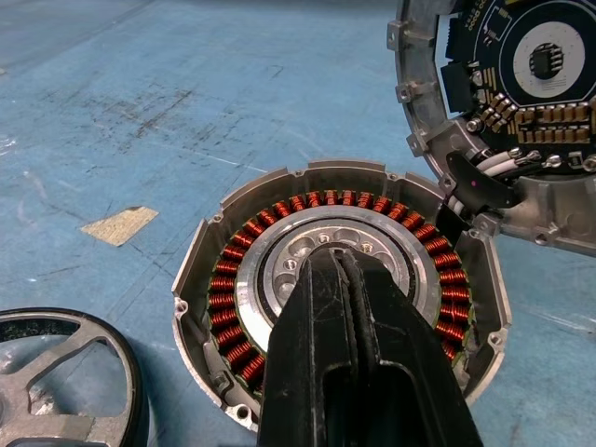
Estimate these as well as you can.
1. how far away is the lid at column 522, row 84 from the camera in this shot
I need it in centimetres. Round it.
Approximately 9 cm.
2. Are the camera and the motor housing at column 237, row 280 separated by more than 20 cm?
no
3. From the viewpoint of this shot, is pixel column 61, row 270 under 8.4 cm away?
no
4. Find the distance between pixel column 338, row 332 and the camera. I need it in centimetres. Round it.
Looks like 6 cm.
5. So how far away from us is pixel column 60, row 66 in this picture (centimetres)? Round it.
It's roughly 32 cm from the lens.
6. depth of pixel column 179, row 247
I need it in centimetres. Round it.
About 16 cm.
